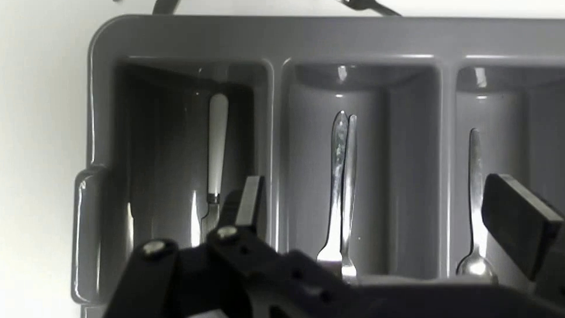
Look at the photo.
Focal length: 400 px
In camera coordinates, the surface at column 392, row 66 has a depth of 29.0 centimeters.
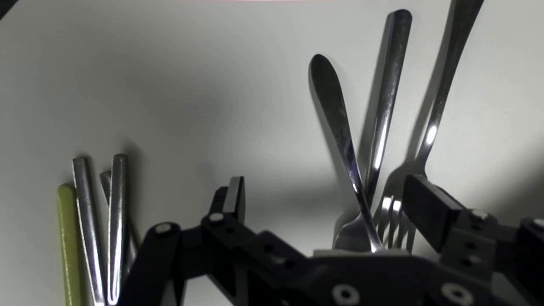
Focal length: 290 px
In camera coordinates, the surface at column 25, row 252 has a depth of 21.3 centimeters.
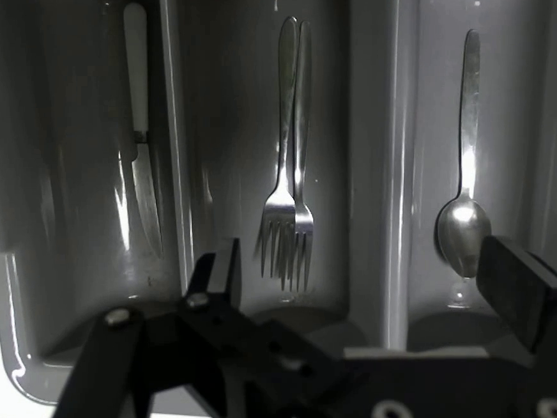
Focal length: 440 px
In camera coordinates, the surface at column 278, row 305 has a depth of 36.5 centimeters.
